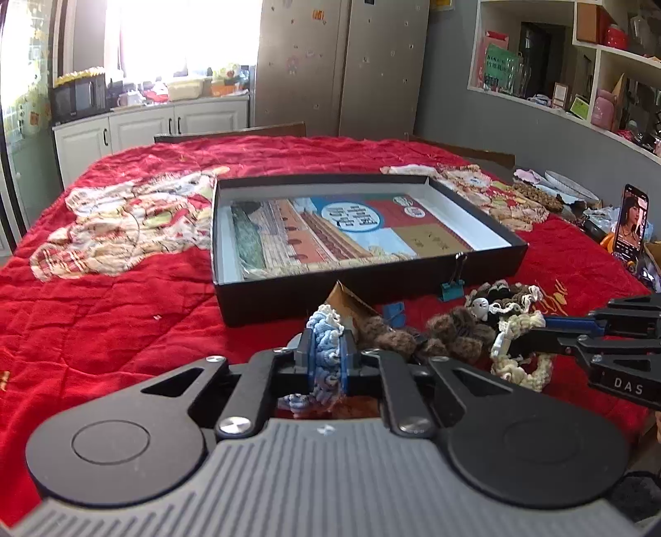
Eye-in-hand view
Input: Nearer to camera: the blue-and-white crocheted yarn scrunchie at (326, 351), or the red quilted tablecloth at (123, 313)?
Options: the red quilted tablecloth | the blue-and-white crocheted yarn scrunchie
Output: the blue-and-white crocheted yarn scrunchie
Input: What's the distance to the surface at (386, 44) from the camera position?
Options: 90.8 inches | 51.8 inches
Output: 51.8 inches
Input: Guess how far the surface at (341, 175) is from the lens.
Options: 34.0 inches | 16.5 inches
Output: 16.5 inches
